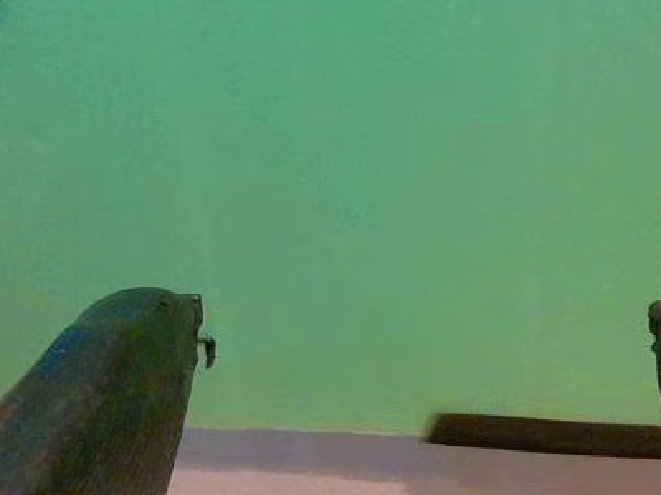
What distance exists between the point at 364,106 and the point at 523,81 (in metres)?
0.050

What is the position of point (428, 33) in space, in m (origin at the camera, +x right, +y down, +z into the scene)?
(0.030, -0.064, 0.198)

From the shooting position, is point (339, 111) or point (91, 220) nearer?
point (339, 111)

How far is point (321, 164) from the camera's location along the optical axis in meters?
0.224

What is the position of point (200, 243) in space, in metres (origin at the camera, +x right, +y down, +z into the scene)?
(-0.047, -0.002, 0.247)

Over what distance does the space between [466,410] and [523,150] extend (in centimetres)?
10.9

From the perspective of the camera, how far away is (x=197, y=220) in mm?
243

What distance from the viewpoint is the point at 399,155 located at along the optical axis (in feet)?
0.718

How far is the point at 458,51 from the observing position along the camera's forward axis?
0.199 metres

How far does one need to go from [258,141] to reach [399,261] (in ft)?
0.211

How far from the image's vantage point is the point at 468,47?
0.198m

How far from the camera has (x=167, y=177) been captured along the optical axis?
0.776ft

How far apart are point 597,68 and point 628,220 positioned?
5.4 cm

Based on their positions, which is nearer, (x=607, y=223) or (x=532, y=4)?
(x=532, y=4)

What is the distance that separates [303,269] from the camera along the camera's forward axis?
246 mm

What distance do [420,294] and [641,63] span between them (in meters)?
0.106

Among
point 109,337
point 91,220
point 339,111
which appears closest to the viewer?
point 109,337

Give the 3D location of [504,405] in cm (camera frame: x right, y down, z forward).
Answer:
(6.9, 6.2, 25.9)

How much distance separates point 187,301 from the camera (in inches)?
3.90

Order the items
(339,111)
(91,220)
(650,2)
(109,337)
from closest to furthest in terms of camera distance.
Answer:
1. (109,337)
2. (650,2)
3. (339,111)
4. (91,220)

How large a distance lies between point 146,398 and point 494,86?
15.8 cm

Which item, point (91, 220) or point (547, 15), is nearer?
point (547, 15)

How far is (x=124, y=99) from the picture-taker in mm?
225
